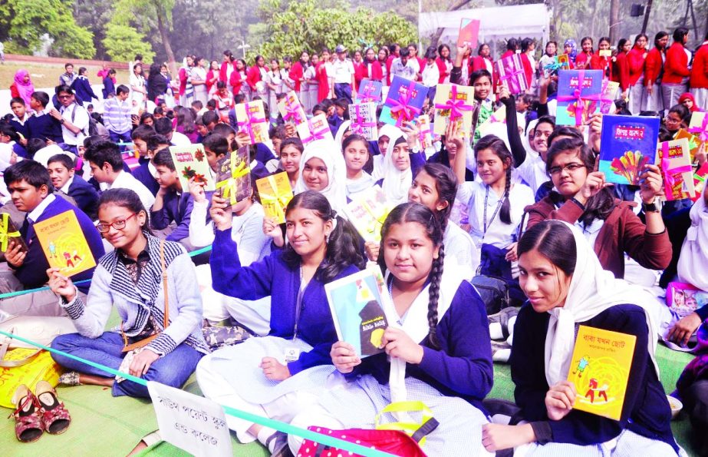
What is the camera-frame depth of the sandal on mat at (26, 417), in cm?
282.2
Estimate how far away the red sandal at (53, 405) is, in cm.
288.1
